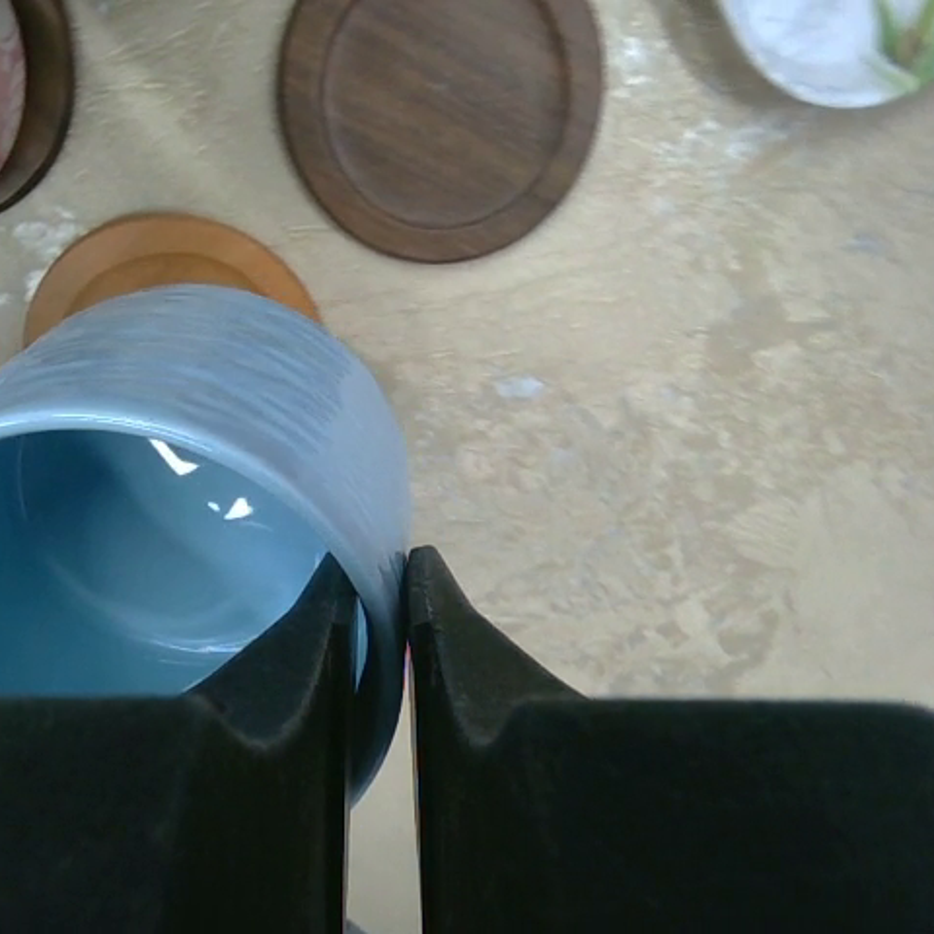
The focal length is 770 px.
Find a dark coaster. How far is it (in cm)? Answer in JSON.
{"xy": [438, 117], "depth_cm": 21.1}
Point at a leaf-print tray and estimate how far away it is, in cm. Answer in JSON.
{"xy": [835, 53], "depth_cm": 21.5}
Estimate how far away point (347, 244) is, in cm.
22.8
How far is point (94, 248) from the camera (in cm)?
21.9
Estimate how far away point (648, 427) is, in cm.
26.4
